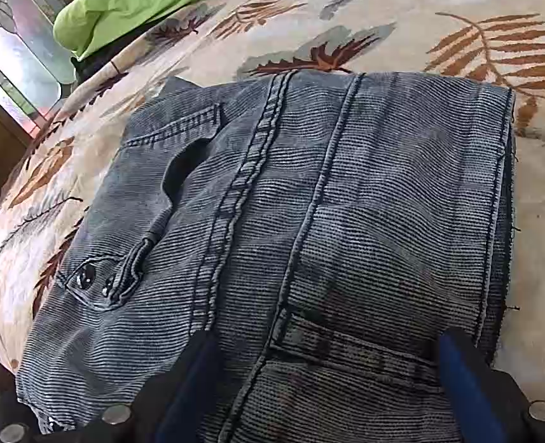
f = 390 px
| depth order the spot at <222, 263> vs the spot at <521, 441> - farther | spot at <222, 263> |
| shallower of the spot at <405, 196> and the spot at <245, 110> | spot at <405, 196> |
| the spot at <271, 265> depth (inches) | 5.0 |
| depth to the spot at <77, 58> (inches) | 27.6 |
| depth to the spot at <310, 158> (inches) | 5.8 |
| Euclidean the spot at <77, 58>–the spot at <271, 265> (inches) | 31.3 |
